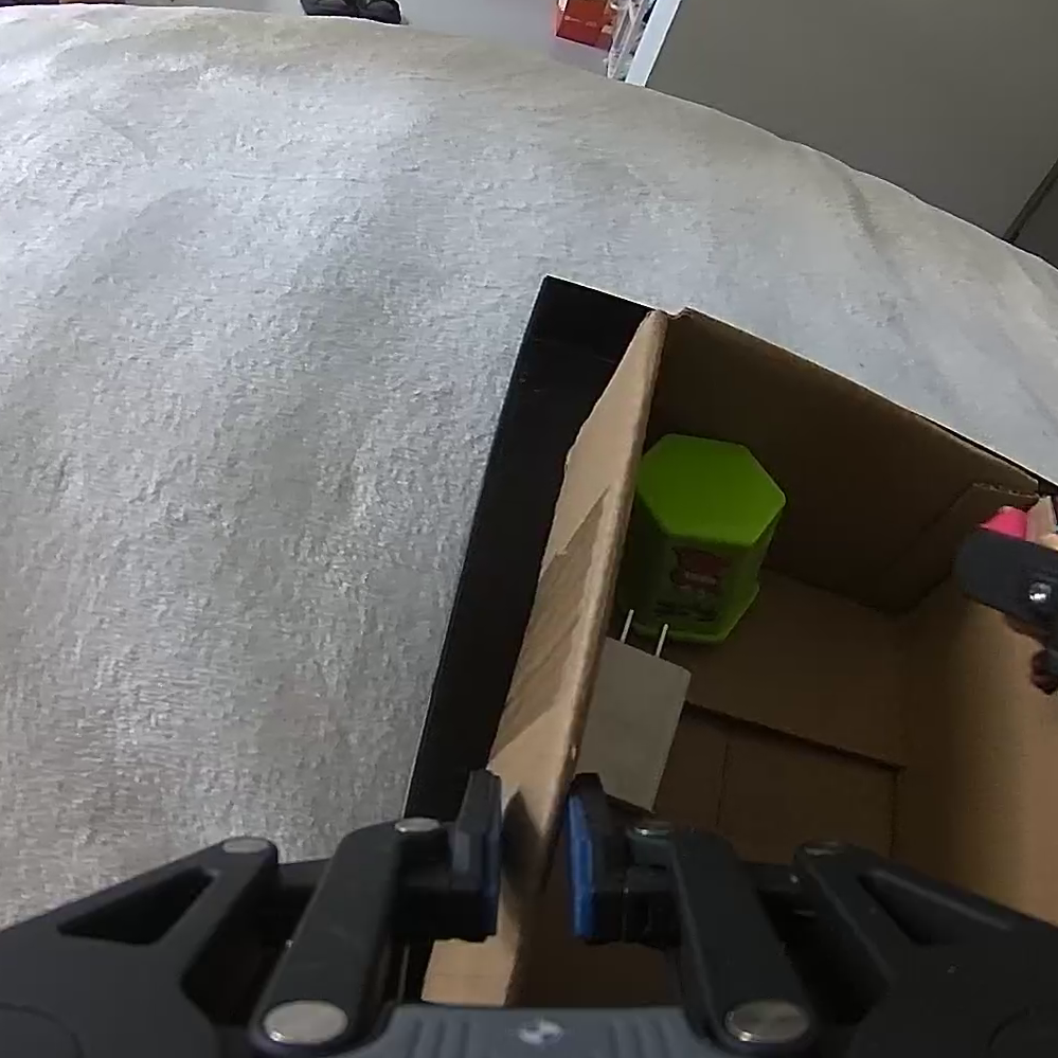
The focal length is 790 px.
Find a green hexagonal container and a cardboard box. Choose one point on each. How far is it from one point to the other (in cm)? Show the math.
Green hexagonal container: at (703, 521), depth ≈ 22.8 cm
Cardboard box: at (867, 707), depth ≈ 27.7 cm
Gap across the image ≈ 9.9 cm
Depth gap = 27.7 - 22.8 = 4.9 cm
Distance = √(gap across the image² + depth gap²) = √(9.9² + 4.9²) = 11.0 cm
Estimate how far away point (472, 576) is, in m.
0.246
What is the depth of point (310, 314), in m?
0.320
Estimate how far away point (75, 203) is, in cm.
33.3
